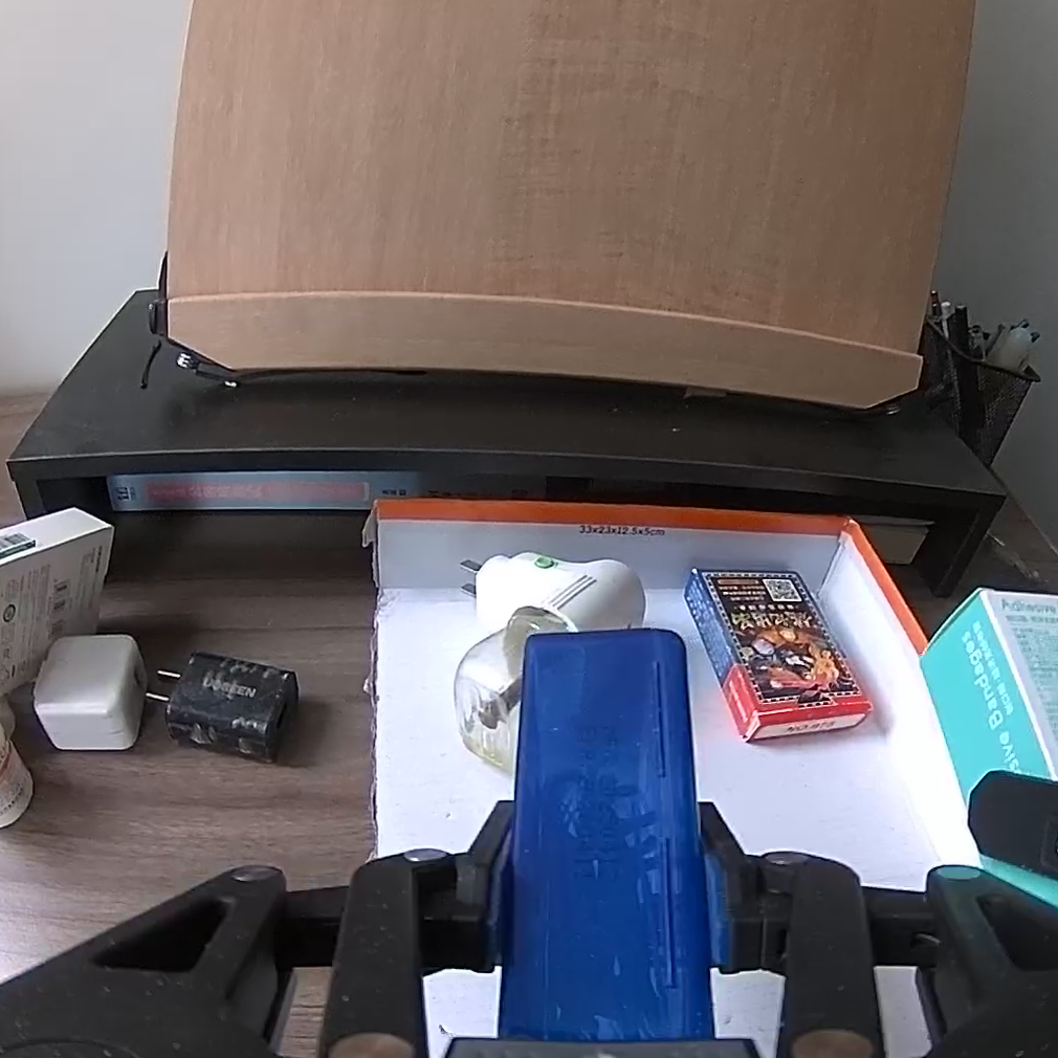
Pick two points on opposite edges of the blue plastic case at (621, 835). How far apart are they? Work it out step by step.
Real size ≈ 3.0 cm
Endpoints: (511, 837), (701, 834)
Apparent size = √((701 - 511)² + (837 - 834)²) = 190 px
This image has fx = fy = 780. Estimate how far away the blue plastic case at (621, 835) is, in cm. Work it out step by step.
Depth = focal length · real size / apparent size = 780 · 3.0 / 190 = 12.3 cm
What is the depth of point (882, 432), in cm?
39.1
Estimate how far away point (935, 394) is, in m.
0.510
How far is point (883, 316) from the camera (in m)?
0.372
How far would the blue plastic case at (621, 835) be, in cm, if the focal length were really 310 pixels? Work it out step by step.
Depth = focal length · real size / apparent size = 310 · 3.0 / 190 = 4.9 cm
